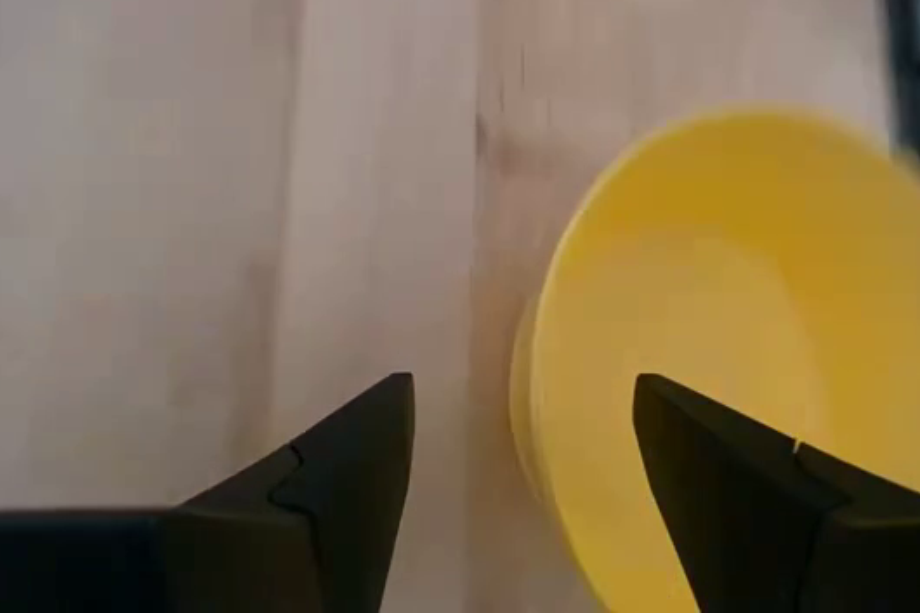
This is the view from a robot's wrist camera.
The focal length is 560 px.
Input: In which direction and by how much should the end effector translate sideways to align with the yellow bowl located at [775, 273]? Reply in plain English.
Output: Something like 0.070 meters to the right.
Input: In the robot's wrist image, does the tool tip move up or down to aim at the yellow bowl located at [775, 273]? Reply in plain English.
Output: In the picture, up.
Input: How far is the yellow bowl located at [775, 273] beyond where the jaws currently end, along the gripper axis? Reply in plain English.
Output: Close to 0.049 meters.
